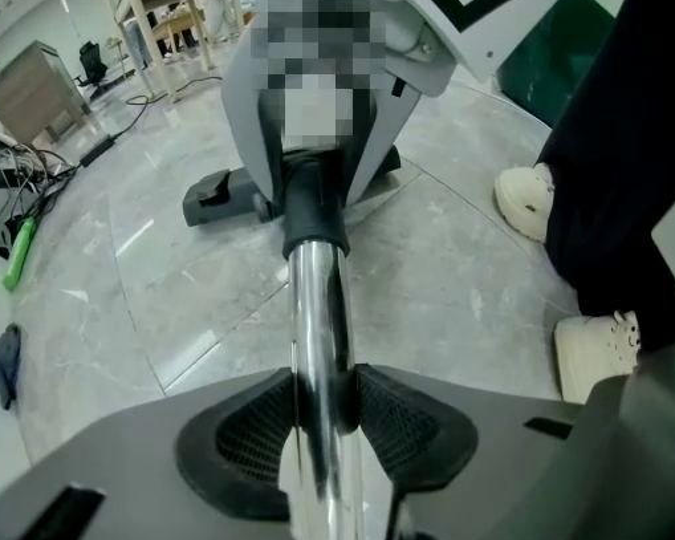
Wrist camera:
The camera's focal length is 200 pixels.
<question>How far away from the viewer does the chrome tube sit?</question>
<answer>roughly 0.11 m</answer>
